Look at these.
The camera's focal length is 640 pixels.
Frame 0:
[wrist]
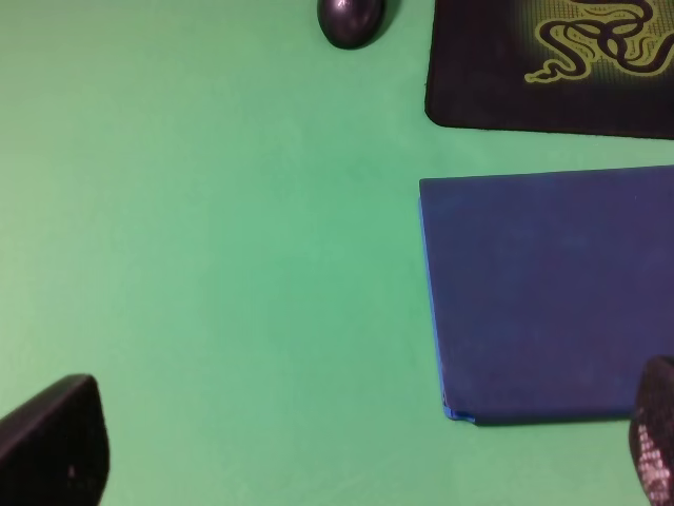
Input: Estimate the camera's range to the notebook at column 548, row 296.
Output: 38.1 cm.
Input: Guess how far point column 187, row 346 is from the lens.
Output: 38.8 cm.
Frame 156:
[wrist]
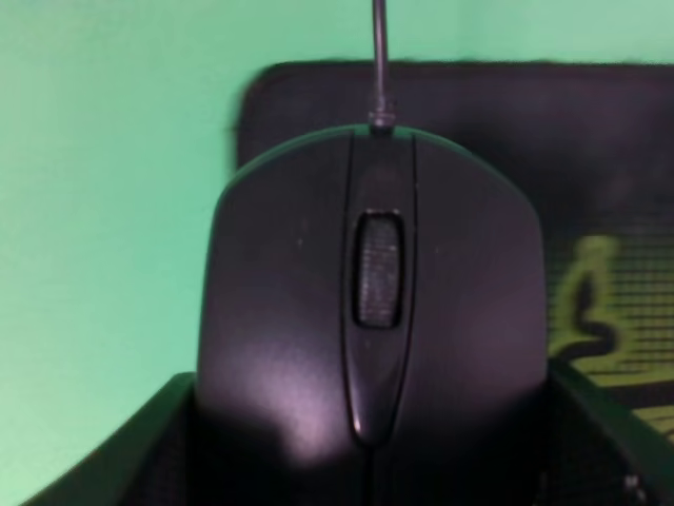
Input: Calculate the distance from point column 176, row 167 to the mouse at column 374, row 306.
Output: 12.4 cm.
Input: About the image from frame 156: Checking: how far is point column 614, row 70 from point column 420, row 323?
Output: 14.5 cm.
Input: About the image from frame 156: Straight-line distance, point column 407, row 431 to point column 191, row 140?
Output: 13.6 cm.
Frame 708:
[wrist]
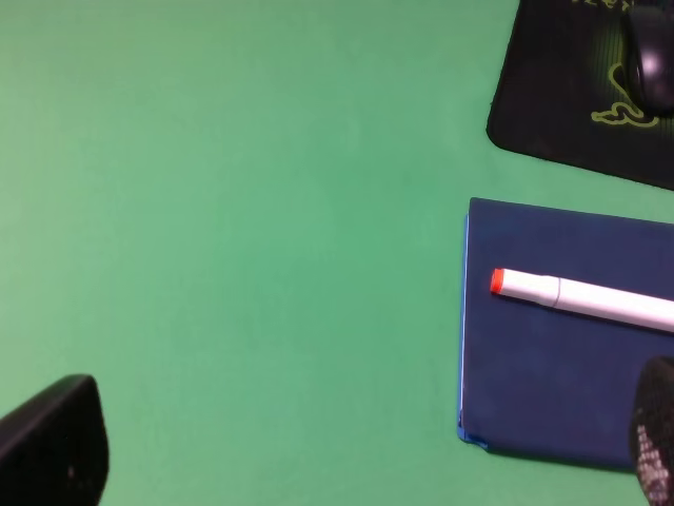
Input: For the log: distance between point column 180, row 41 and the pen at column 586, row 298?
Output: 35.9 cm.
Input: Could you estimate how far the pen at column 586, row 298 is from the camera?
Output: 37.6 cm.
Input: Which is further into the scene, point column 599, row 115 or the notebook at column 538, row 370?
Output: Point column 599, row 115.
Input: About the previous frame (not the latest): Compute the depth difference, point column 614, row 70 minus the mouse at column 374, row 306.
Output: 10.4 cm.
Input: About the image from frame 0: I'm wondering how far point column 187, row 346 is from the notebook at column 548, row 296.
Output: 21.7 cm.
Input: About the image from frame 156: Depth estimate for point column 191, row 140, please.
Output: 20.5 cm.
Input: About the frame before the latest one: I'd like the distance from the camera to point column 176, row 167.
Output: 20.5 cm.
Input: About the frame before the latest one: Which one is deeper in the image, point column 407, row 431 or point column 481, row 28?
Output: Point column 481, row 28.
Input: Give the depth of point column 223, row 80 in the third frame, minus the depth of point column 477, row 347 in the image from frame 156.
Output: 39.1 cm.
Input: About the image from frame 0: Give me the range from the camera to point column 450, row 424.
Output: 35.6 cm.
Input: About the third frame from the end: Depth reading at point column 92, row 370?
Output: 38.2 cm.
